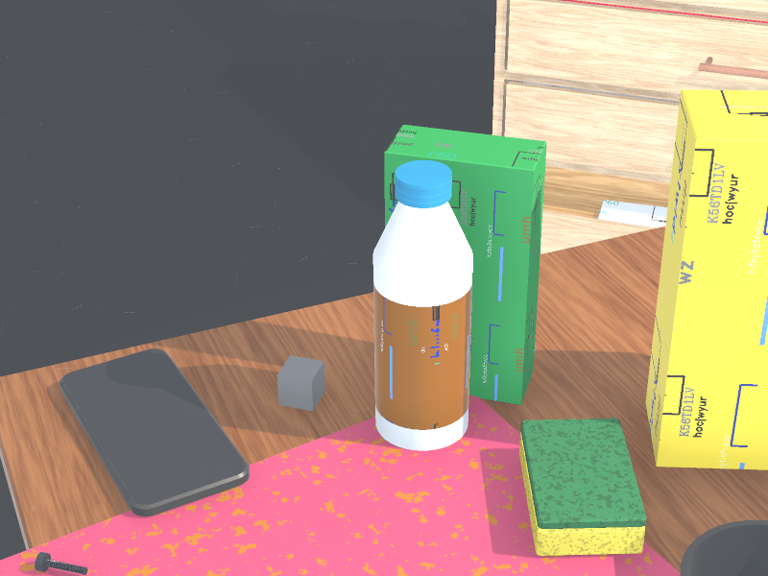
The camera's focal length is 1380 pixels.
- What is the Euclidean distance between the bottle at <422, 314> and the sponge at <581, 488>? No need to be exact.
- 12 cm.
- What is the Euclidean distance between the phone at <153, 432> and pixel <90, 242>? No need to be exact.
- 165 cm.
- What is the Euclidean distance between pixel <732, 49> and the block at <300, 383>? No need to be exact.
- 122 cm.
